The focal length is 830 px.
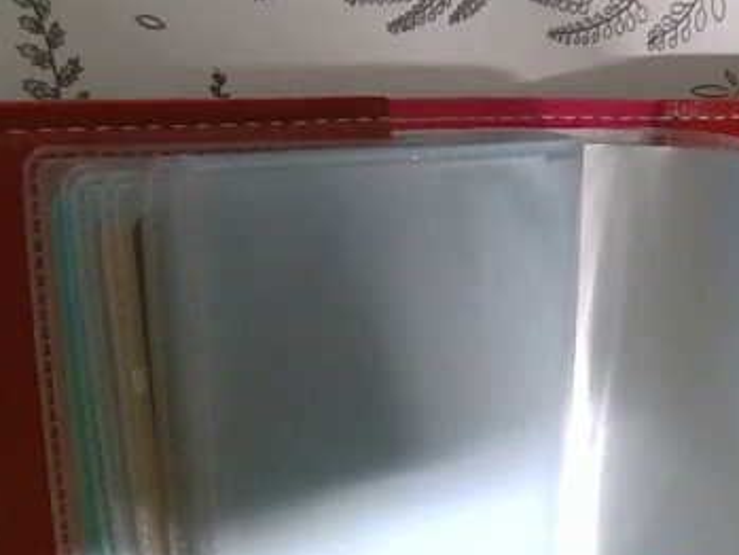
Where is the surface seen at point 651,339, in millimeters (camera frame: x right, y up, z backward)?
(44, -10, -126)

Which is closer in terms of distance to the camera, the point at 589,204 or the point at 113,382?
the point at 113,382

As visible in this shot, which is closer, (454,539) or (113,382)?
(113,382)

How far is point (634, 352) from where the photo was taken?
12.8 centimetres

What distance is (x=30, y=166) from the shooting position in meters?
0.095

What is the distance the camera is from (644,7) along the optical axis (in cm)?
12.7

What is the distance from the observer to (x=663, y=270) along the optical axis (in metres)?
0.122

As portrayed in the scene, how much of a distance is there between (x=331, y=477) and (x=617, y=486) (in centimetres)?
5.3

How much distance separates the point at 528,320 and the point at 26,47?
7.2cm

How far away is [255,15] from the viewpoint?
106 millimetres

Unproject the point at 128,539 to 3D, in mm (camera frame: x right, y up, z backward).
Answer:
(-30, -32, -102)

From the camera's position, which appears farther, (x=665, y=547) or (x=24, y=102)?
(x=665, y=547)

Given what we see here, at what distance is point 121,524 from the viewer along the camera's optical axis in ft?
0.332

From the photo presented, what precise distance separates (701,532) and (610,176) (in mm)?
56

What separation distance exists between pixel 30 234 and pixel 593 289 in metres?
0.079

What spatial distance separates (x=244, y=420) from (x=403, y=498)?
2.7 cm

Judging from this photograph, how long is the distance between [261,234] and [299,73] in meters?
0.028

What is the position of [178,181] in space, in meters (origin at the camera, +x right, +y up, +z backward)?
(-0.020, 0.010, -0.088)

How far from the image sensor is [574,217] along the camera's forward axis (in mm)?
115

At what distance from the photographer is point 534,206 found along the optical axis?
0.359 feet

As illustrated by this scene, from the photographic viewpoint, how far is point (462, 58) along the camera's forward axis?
0.118 meters
